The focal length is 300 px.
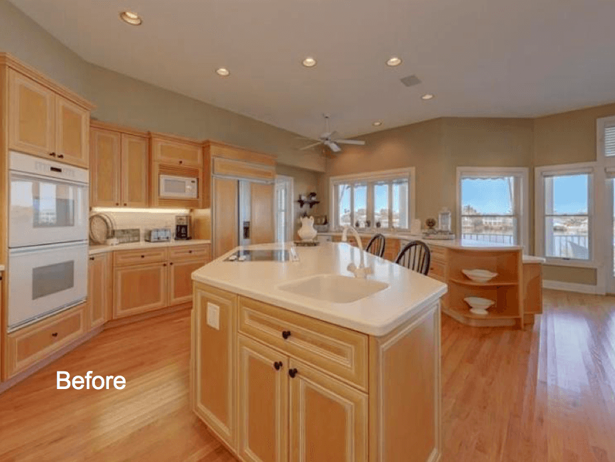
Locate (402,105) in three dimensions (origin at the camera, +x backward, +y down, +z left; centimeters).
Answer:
(-471, -199, -150)

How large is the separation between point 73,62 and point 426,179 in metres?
5.33

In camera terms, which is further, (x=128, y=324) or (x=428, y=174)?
(x=428, y=174)

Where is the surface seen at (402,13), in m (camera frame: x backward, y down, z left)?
(-2.59, -1.90, -0.82)

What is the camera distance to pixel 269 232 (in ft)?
15.9

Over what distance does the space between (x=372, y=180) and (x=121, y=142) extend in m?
4.53

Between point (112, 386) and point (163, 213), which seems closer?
point (112, 386)

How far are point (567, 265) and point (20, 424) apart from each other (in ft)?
22.5

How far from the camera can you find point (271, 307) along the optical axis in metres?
1.22

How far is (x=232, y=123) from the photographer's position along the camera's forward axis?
4.90 meters

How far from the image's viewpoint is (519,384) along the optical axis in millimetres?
2181

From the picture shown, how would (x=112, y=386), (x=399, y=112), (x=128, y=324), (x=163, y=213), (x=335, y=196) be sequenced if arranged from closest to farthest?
(x=112, y=386), (x=128, y=324), (x=163, y=213), (x=399, y=112), (x=335, y=196)

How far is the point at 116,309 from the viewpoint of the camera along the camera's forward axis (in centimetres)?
313

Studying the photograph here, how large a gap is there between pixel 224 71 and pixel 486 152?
4.50 m

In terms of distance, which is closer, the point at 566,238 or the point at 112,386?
the point at 112,386

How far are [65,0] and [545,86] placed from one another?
5.49 meters

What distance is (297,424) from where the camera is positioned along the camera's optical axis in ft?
3.71

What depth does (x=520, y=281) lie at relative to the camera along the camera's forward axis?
322 centimetres

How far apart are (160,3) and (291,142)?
3.67 meters

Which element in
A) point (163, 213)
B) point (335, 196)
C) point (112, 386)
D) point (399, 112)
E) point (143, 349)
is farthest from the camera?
point (335, 196)

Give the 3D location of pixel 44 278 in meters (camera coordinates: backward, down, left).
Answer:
(-2.22, 0.37, 2.03)

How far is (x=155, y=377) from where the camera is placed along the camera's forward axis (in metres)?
2.20

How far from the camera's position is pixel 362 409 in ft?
3.10
